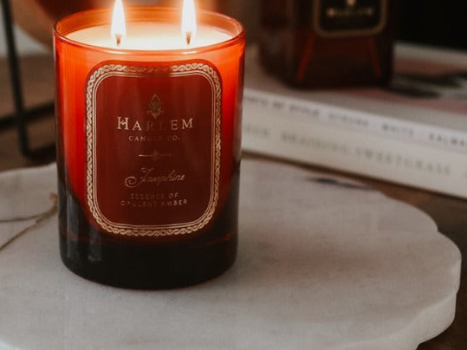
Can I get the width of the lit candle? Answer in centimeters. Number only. 7.9
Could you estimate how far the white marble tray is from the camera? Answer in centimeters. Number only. 69.7
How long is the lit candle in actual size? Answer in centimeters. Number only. 12.2
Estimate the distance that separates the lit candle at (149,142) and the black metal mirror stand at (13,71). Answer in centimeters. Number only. 23.4
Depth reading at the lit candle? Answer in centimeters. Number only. 72.2
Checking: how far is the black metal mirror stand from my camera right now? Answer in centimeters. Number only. 94.3
